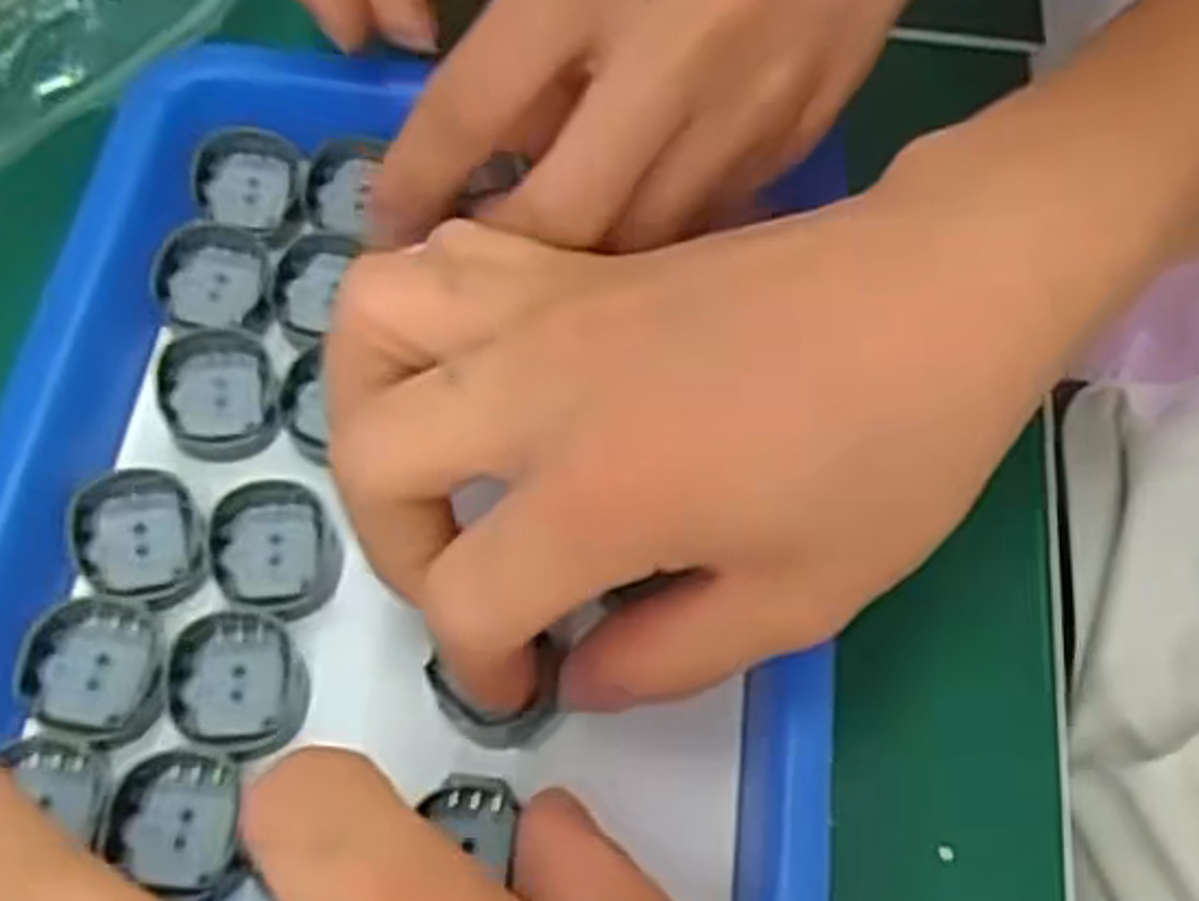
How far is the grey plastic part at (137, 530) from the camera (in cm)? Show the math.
Endpoints: (152, 469), (152, 609)
Physical size ≈ 2.9 cm
Size in pixels = 609 - 469 = 140 px
Focal length ≈ 1220 px
Distance from the camera = focal length · physical size / size in pixels = 1220 · 2.9 / 140 = 25.3 cm
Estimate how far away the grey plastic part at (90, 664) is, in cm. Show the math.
Endpoints: (96, 598), (96, 748)
Physical size ≈ 2.9 cm
Size in pixels = 748 - 598 = 150 px
Distance from the camera = focal length · physical size / size in pixels = 1220 · 2.9 / 150 = 23.6 cm
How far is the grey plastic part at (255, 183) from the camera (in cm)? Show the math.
Endpoints: (193, 183), (303, 183)
Physical size ≈ 2.7 cm
Size in pixels = 303 - 193 = 110 px
Distance from the camera = focal length · physical size / size in pixels = 1220 · 2.7 / 110 = 29.9 cm
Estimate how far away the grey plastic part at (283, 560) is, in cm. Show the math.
Endpoints: (284, 481), (284, 621)
Physical size ≈ 3.0 cm
Size in pixels = 621 - 481 = 140 px
Distance from the camera = focal length · physical size / size in pixels = 1220 · 3.0 / 140 = 26.1 cm
